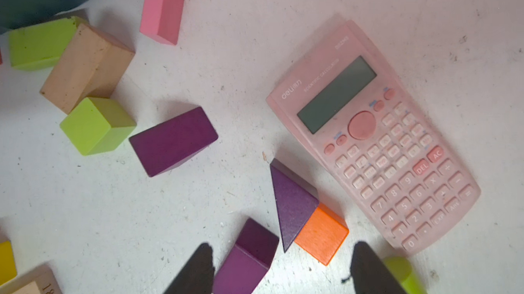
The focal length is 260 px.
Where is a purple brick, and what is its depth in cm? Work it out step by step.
Pixel: (179, 137)
Edge pixels: (165, 121), (184, 161)
Span in the image = sqrt((184 - 165)^2 + (161 - 121)^2) = 44 px
Real span: about 3.1 cm
Distance = focal length * real span / span in the image = 260 * 3.1 / 44 = 18.3 cm
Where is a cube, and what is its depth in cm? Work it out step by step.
Pixel: (93, 62)
Edge pixels: (64, 111), (110, 35)
Span in the image = sqrt((110 - 64)^2 + (111 - 35)^2) = 89 px
Real span: about 6.3 cm
Distance = focal length * real span / span in the image = 260 * 6.3 / 89 = 18.4 cm
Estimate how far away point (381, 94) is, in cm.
19.0
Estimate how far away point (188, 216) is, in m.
0.215
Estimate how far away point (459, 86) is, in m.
0.201
